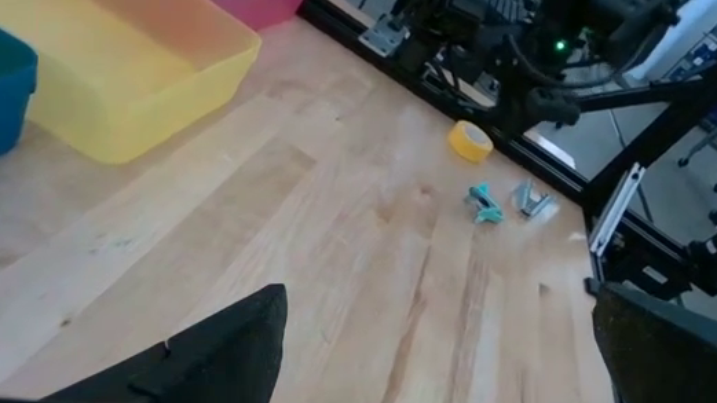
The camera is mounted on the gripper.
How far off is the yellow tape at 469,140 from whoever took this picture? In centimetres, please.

From the lens, the yellow tape at 469,140 is about 60.1 cm away.

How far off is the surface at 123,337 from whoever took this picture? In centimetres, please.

From the lens, the surface at 123,337 is about 25.9 cm away.

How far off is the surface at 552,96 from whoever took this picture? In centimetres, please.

From the lens, the surface at 552,96 is about 45.3 cm away.

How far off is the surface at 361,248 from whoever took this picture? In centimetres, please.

From the lens, the surface at 361,248 is about 39.7 cm away.

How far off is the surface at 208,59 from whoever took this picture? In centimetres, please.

From the lens, the surface at 208,59 is about 45.7 cm away.

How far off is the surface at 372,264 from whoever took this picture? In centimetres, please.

From the lens, the surface at 372,264 is about 38.9 cm away.

